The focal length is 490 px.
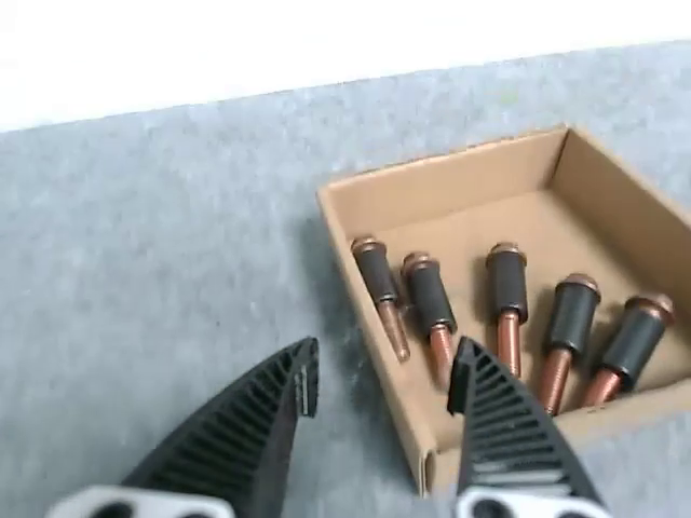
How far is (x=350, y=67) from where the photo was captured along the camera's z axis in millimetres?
407

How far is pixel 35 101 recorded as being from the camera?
389 mm

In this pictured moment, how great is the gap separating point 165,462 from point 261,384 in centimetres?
2.9

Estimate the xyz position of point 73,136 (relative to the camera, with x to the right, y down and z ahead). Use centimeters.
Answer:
(-22.3, -9.7, 38.4)

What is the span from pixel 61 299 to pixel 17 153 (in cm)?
18.3

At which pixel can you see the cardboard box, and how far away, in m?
[454,178], 0.268 m

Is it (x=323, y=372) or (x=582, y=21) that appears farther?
(x=582, y=21)

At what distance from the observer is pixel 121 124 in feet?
1.284

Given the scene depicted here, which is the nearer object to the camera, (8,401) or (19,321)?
(8,401)

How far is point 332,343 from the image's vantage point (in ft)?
0.747

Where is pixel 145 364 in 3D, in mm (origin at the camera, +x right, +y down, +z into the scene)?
(-100, 49, 228)

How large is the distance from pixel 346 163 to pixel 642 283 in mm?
189

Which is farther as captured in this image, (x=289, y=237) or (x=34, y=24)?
(x=34, y=24)

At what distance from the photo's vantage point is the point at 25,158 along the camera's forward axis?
1.204ft

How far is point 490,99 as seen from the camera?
1.220 feet

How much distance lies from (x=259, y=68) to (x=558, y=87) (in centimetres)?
23.5

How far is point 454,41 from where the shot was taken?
40.4 cm

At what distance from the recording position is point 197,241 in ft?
0.938
